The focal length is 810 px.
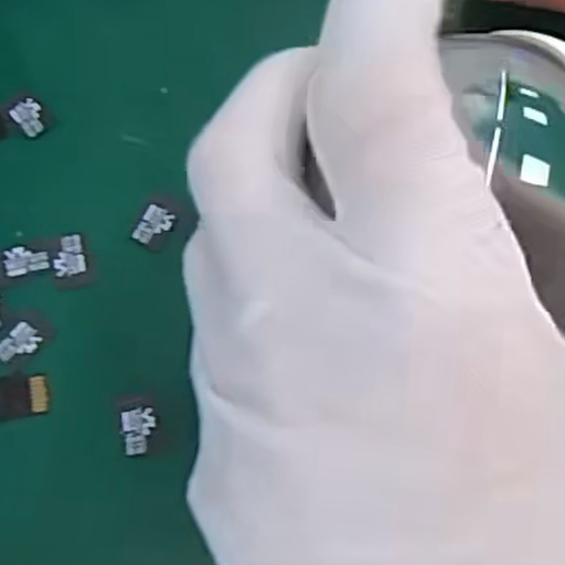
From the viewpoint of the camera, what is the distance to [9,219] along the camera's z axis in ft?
0.703

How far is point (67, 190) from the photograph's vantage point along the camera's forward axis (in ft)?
0.711

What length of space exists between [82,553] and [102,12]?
146 mm

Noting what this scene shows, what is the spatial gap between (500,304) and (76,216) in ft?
0.437

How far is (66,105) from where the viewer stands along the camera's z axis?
22.4 centimetres

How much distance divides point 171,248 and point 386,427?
11.2 centimetres

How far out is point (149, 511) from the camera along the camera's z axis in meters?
0.193

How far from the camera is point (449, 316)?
113 mm

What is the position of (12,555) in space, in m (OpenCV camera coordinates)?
(-0.064, 0.064, 0.190)

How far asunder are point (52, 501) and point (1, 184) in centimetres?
8.6

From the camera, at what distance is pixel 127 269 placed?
0.690 ft

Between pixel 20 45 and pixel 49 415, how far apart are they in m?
0.106

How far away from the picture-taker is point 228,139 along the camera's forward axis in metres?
0.140

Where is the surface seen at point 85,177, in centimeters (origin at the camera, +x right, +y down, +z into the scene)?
(-5.4, -2.9, 21.8)

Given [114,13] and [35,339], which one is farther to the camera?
[114,13]

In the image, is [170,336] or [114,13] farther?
[114,13]

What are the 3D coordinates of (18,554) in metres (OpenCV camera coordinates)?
(-0.062, 0.064, 0.190)

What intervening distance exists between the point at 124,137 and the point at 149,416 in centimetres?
7.7

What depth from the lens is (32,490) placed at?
19.4cm

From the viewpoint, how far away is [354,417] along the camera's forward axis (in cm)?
11.5
